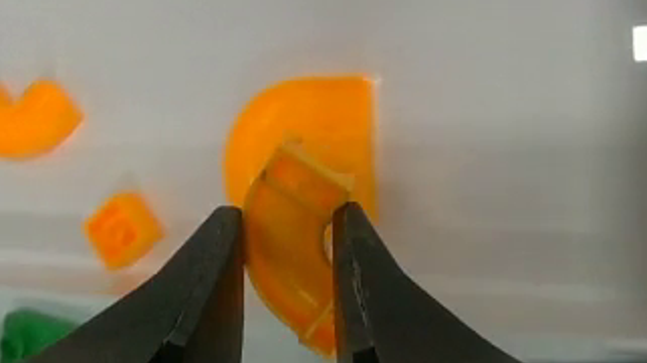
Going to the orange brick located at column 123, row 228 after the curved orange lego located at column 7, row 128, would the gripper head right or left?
right

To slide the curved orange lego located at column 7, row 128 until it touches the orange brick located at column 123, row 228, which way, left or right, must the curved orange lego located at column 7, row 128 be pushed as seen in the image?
right

